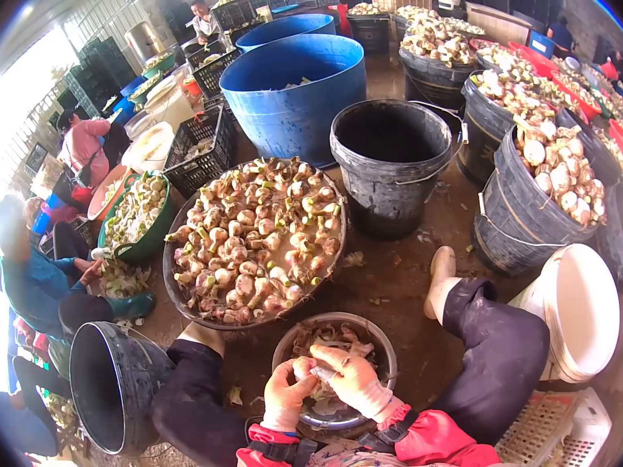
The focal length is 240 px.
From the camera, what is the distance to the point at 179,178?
40.77 inches

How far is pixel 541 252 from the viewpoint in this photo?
1.383 ft

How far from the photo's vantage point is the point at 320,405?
1.788 feet

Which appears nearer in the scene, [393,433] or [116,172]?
[393,433]

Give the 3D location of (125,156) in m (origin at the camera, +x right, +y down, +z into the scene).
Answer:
(-1.235, -0.518, 1.190)

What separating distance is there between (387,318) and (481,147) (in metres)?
0.714

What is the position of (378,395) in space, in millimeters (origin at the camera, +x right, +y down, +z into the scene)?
(101, 249, 301)

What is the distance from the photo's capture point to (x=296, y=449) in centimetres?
28.2

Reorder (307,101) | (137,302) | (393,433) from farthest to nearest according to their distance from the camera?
1. (137,302)
2. (307,101)
3. (393,433)

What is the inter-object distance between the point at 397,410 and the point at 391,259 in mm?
542

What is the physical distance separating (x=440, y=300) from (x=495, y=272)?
31.2 cm

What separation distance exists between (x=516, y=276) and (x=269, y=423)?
823mm

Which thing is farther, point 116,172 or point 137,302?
point 116,172

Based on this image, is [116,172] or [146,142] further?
[116,172]

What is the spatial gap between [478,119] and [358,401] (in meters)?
0.872

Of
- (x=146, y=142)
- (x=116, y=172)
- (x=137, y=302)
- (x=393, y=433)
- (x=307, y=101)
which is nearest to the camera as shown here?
(x=393, y=433)

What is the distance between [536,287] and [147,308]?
133.9 centimetres

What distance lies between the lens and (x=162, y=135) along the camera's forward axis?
1090mm

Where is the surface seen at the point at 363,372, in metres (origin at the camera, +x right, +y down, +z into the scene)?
(0.079, 0.214, 0.321)

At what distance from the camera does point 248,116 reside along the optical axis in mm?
811

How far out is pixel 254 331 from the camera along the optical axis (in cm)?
72.6

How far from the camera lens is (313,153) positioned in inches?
35.78

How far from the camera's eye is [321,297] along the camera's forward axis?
2.456 feet
